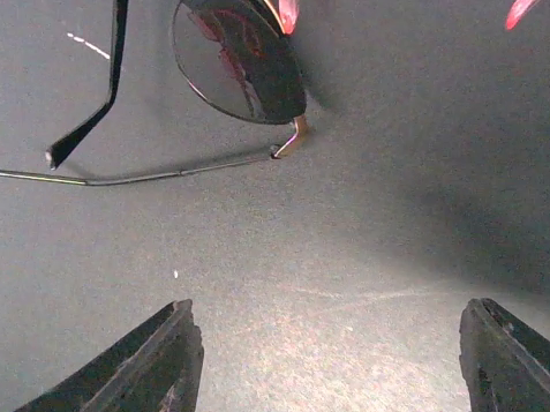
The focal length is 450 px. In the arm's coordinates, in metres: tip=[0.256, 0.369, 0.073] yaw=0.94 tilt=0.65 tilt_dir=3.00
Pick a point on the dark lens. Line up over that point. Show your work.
Dark lens: at (235, 51)
Where the gripper would land: (393, 282)
Gap right in the picture ≈ -0.043 m
Gap up in the picture ≈ 0.076 m
Picture right, in the arm's axes = (cos(yaw), sin(yaw)) = (cos(0.94), sin(0.94)) = (0.590, 0.808)
Picture up, in the arm's axes = (-sin(yaw), cos(yaw)) = (-0.808, 0.590)
Move = gap right × picture right + gap up × picture up = -0.043 × (0.590, 0.808) + 0.076 × (-0.808, 0.590) = (-0.087, 0.010) m
New position = tip + move = (0.256, 0.369) + (-0.087, 0.010) = (0.169, 0.379) m
Length of the move = √((-0.087)² + 0.010²) = 0.088 m
Lined up to begin with (within 0.02 m)? 0.088 ≥ 0.02, so no
